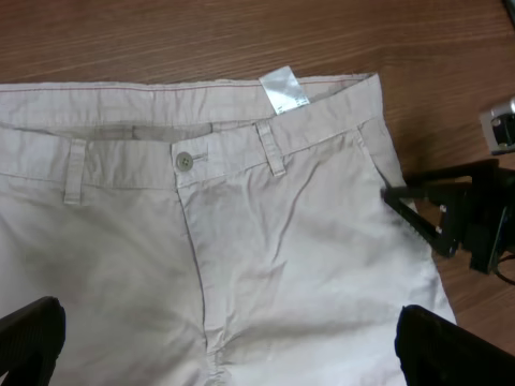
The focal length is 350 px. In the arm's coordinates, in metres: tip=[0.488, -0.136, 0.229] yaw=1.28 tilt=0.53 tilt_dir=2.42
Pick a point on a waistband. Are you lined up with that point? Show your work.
Waistband: pixel (9, 129)
Going straight down, the gripper lands at: (171, 236)
Offset right in the picture ~ -0.137 m
Offset up in the picture ~ 0.092 m
Picture right, in the arm's axes = (cos(yaw), sin(yaw)) = (cos(1.28), sin(1.28)) = (0.287, 0.958)
Picture up, in the arm's axes = (-sin(yaw), cos(yaw)) = (-0.958, 0.287)
Move = offset right * picture right + offset up * picture up = -0.137 * (0.287, 0.958) + 0.092 * (-0.958, 0.287) = (-0.127, -0.105) m
Target = tip + move = (0.488, -0.136) + (-0.127, -0.105) = (0.361, -0.241) m
Length of the move = sqrt((-0.127)**2 + (-0.105)**2) = 0.165 m
Lined up (within 0.02 m)? 0.165 >= 0.02, so no
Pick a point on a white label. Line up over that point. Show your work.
White label: pixel (288, 97)
Going straight down, the gripper lands at: (171, 236)
Offset right in the picture ~ 0.111 m
Offset up in the picture ~ 0.137 m
Picture right, in the arm's axes = (cos(yaw), sin(yaw)) = (cos(1.28), sin(1.28)) = (0.287, 0.958)
Picture up, in the arm's axes = (-sin(yaw), cos(yaw)) = (-0.958, 0.287)
Move = offset right * picture right + offset up * picture up = 0.111 * (0.287, 0.958) + 0.137 * (-0.958, 0.287) = (-0.099, 0.146) m
Target = tip + move = (0.488, -0.136) + (-0.099, 0.146) = (0.389, 0.010) m
Length of the move = sqrt((-0.099)**2 + 0.146**2) = 0.176 m
Lined up before the move (within 0.02 m)? 0.176 >= 0.02, so no
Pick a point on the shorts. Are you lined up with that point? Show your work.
Shorts: pixel (171, 207)
Going straight down, the gripper lands at: (171, 236)
Offset right in the picture ~ -0.002 m
Offset up in the picture ~ 0.027 m
Picture right, in the arm's axes = (cos(yaw), sin(yaw)) = (cos(1.28), sin(1.28)) = (0.287, 0.958)
Picture up, in the arm's axes = (-sin(yaw), cos(yaw)) = (-0.958, 0.287)
Move = offset right * picture right + offset up * picture up = -0.002 * (0.287, 0.958) + 0.027 * (-0.958, 0.287) = (-0.026, 0.006) m
Target = tip + move = (0.488, -0.136) + (-0.026, 0.006) = (0.462, -0.130) m
Length of the move = sqrt((-0.026)**2 + 0.006**2) = 0.027 m
Lined up (within 0.02 m)? 0.027 >= 0.02, so no
